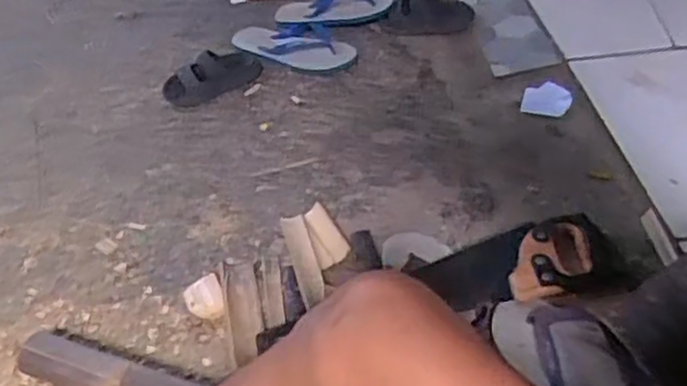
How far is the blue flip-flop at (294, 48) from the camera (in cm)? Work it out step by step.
Edges: (233, 46), (358, 53)
Real size ≈ 24.5 cm
Apparent size = √((358 − 233)² + (53 − 46)²) = 125 px
Focal length ≈ 700 px
Distance from the camera = focal length × real size ÷ apparent size = 700 × 24.5 ÷ 125 = 137.2 cm
